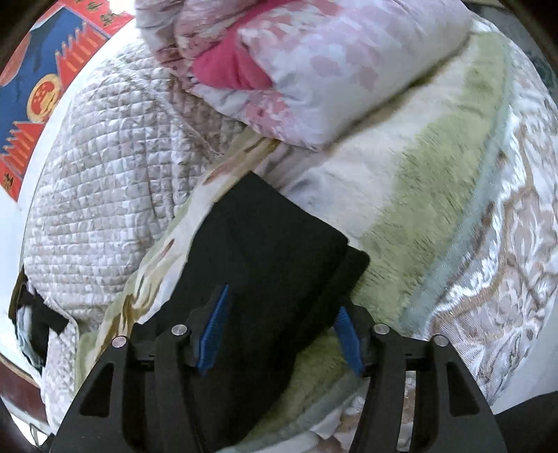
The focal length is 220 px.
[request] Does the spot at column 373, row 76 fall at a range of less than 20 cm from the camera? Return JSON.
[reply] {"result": true}
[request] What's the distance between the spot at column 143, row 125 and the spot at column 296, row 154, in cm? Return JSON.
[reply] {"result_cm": 40}
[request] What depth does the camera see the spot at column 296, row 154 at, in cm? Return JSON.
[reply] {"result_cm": 24}
